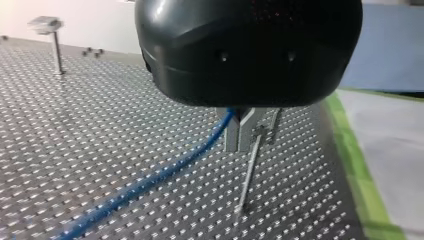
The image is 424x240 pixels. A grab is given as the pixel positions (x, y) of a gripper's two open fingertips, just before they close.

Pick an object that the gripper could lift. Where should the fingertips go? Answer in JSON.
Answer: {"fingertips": [[171, 160], [199, 173]]}

